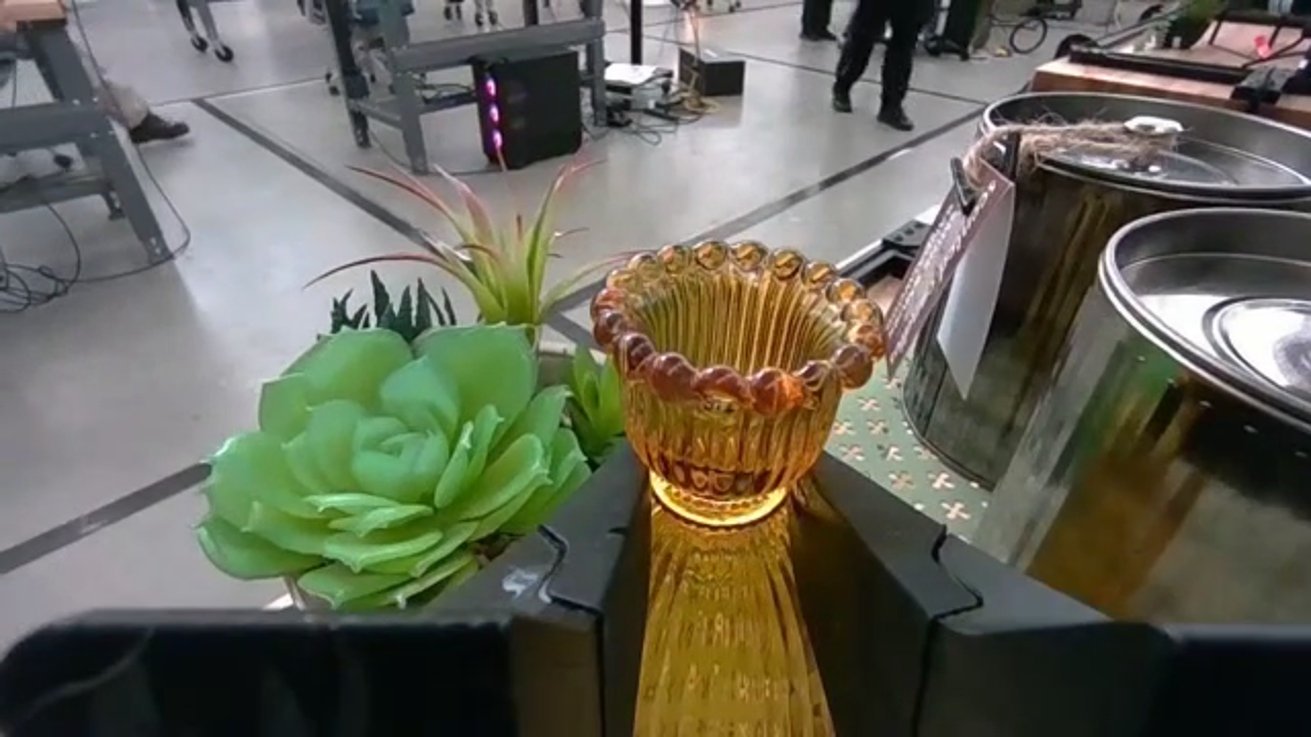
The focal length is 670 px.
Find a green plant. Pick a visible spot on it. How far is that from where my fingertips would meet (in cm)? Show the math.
Where the fingertips would meet: pixel (721, 490), depth ≈ 11.0 cm
Green plant: pixel (412, 459), depth ≈ 17.3 cm
Ahead = object depth − fingertip depth = 17.3 − 11.0 = 6.3 cm
Right of the fingertips ≈ -7.4 cm
Down from the fingertips ≈ 0.3 cm
Distance = √(ahead² + right² + down²) = √(6.3² + (-7.4)² + 0.3²) = 9.7 cm
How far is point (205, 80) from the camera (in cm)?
419.1
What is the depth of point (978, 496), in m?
0.186
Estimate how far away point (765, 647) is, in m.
0.095
